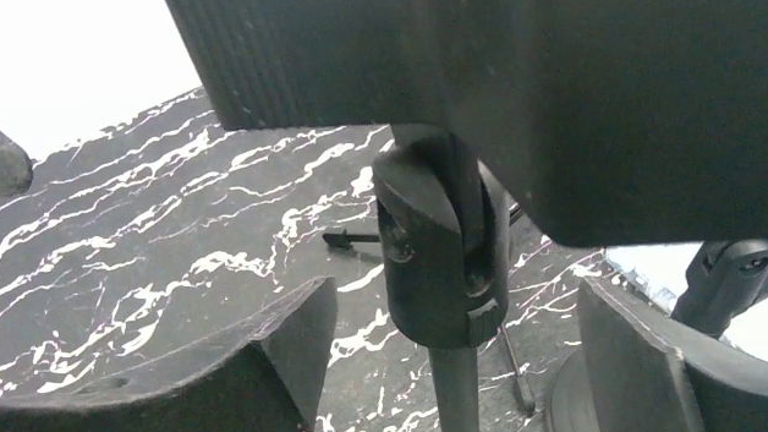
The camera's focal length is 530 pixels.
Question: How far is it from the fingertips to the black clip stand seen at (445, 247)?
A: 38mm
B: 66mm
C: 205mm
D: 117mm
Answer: B

